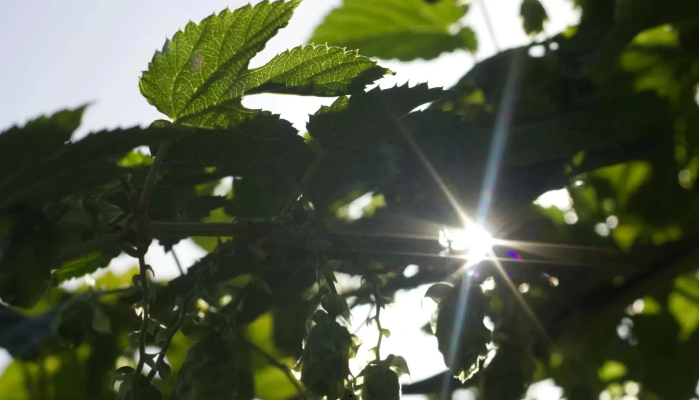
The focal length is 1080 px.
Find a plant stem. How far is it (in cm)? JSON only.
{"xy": [143, 323], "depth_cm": 43.4}
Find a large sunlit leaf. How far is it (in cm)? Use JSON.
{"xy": [314, 72], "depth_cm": 44.8}
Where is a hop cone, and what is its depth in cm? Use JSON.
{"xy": [467, 331], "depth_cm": 42.9}
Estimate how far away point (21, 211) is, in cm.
40.8
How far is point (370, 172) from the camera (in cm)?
49.4
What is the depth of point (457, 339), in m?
0.428
